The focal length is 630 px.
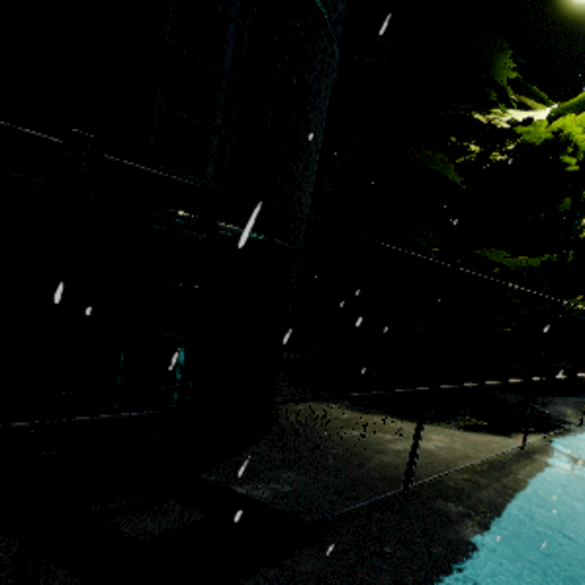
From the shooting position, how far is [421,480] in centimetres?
880

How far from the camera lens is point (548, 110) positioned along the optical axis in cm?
1489

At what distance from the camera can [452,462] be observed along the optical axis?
33.1 feet

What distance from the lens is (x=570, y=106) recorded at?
15706 mm

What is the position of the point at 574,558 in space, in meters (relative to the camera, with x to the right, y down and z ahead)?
(3.68, 3.48, 7.39)

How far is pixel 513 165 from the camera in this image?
15.4 meters

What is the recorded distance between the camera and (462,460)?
10.3 m

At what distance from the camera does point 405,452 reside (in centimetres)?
1021

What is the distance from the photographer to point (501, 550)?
23.0 feet

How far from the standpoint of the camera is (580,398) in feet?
73.9
